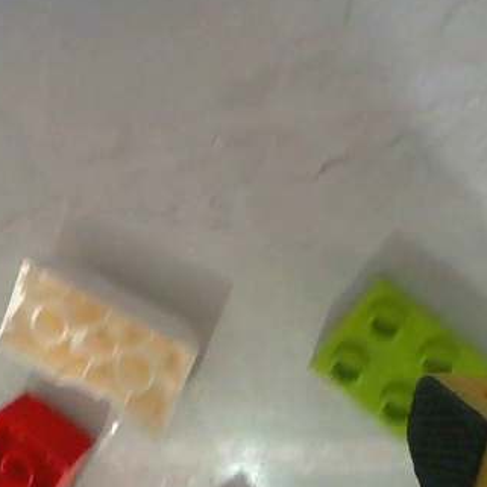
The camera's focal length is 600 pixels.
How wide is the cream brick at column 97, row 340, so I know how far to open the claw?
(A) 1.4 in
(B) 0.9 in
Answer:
(A) 1.4 in
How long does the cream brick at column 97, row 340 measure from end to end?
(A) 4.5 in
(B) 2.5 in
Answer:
(B) 2.5 in
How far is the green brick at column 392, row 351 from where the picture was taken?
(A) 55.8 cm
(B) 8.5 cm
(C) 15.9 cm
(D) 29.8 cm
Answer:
(C) 15.9 cm
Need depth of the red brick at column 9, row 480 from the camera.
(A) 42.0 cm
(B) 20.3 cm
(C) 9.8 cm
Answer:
(B) 20.3 cm
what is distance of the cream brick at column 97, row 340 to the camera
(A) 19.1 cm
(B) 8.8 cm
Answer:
(A) 19.1 cm
